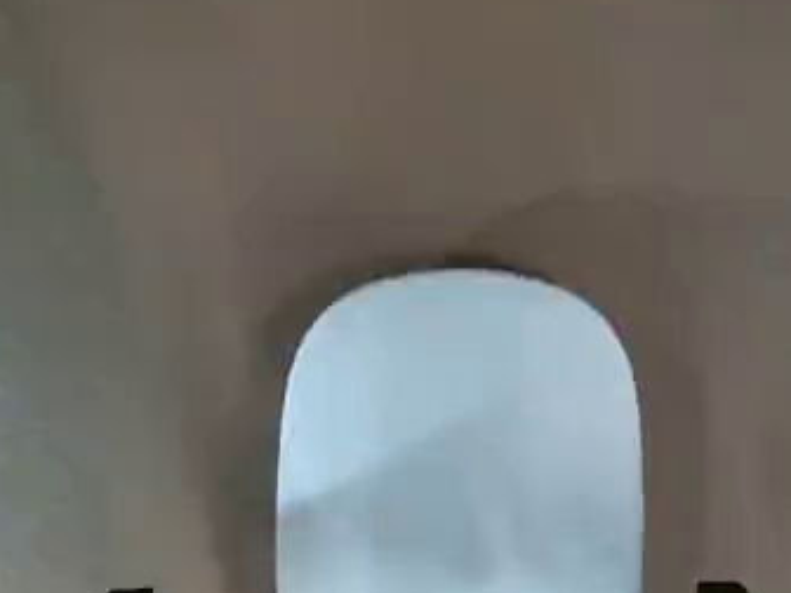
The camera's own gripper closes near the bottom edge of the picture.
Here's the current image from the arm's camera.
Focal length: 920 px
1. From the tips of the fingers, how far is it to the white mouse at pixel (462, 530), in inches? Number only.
0.9
